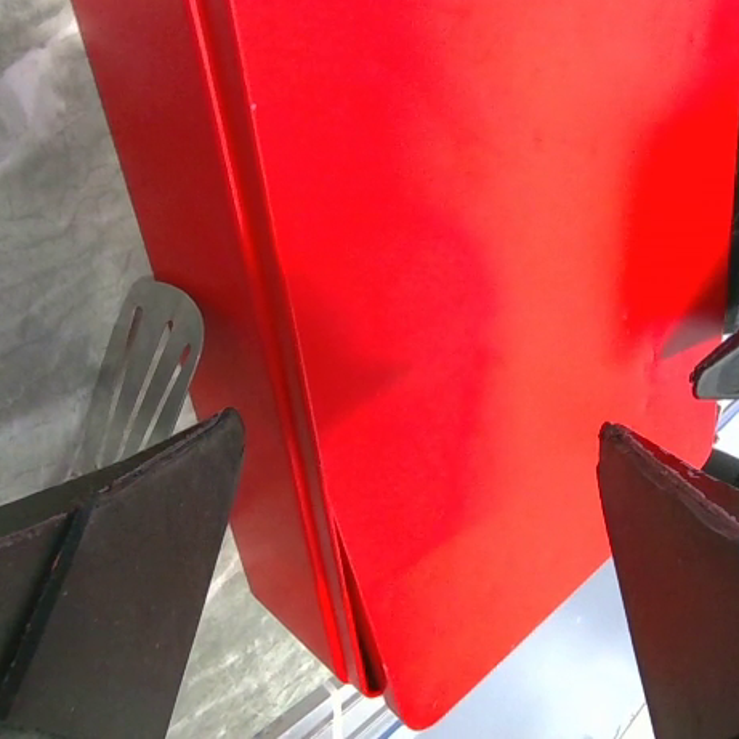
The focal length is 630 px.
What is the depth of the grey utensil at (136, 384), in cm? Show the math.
Real size: about 2.5 cm
Endpoints: (100, 372), (184, 400)
Size in pixels = sqrt((184 - 100)^2 + (400 - 372)^2) = 89 px
Depth = focal length * real size / size in pixels = 630 * 2.5 / 89 = 17.7 cm
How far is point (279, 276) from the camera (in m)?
0.13
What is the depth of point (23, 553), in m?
0.07
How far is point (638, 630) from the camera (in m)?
0.12
